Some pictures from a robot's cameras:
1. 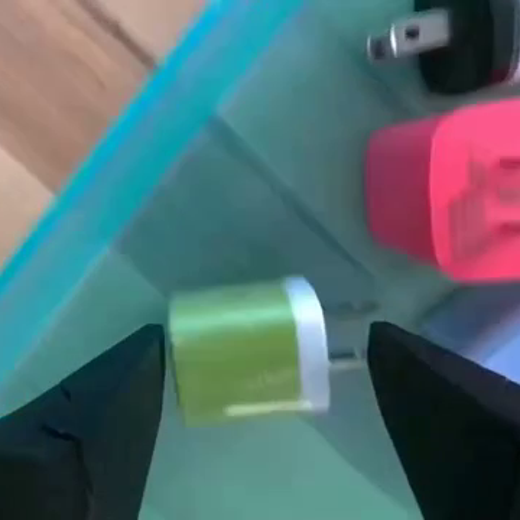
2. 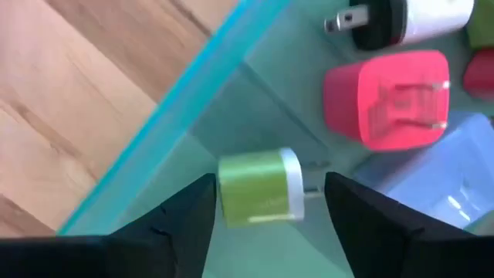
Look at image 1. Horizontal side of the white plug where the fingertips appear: left
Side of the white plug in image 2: right.
